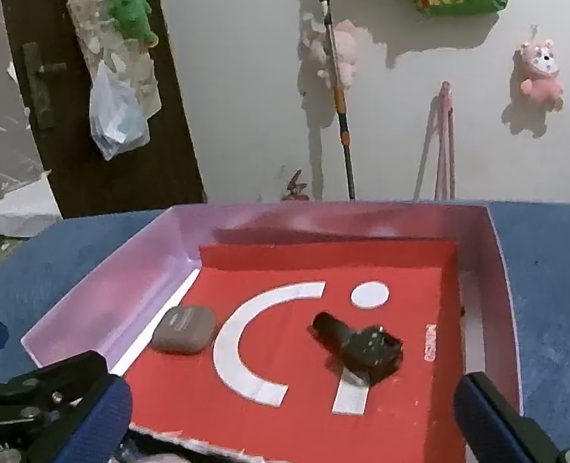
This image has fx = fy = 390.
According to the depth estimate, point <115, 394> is 9.4 cm from the camera.
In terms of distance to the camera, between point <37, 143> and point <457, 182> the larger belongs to point <457, 182>.
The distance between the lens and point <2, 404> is 10.5 cm.
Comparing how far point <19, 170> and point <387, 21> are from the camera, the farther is point <387, 21>.
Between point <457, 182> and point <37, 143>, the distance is 145.1 cm.
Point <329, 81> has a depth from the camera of 130.8 cm.
